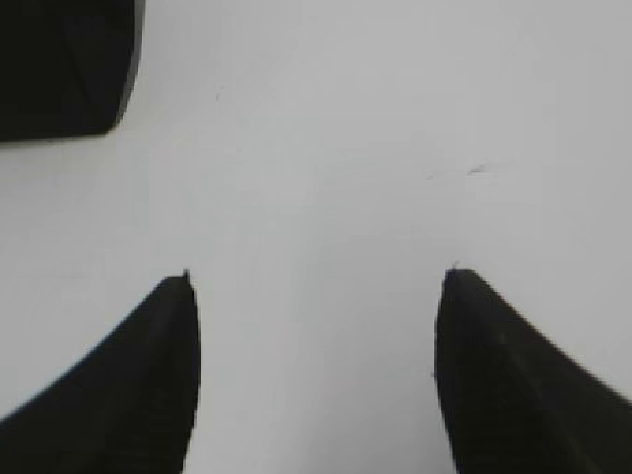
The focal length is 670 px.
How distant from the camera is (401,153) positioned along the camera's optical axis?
395mm

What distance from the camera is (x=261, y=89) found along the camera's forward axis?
0.42m

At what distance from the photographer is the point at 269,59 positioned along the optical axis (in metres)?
0.43

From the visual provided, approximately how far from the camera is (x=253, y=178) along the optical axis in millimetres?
391

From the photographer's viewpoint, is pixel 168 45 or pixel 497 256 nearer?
pixel 497 256

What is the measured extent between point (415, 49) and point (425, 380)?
0.22 meters

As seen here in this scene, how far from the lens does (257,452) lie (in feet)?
1.04

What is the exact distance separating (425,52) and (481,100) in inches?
2.04

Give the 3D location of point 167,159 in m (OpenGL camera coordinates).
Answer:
(-0.089, 0.047, -0.399)

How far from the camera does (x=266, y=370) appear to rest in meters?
0.34

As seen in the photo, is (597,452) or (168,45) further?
(168,45)

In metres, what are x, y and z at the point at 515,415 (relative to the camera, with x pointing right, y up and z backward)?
(0.024, -0.022, -0.083)

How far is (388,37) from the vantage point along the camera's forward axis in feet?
1.44

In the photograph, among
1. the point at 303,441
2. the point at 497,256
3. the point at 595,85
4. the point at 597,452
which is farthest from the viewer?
the point at 595,85

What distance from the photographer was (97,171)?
397 millimetres

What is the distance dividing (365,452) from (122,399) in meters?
0.25

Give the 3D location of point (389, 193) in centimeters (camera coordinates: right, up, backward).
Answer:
(4.2, 2.5, -38.2)

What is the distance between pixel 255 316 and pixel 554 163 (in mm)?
193

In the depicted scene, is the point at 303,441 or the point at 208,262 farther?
the point at 208,262

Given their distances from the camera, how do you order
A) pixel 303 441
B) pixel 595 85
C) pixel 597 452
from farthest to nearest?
pixel 595 85 > pixel 303 441 > pixel 597 452

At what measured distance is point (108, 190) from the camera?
1.281ft

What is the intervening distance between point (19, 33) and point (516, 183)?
11.08 inches

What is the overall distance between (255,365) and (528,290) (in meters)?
0.14
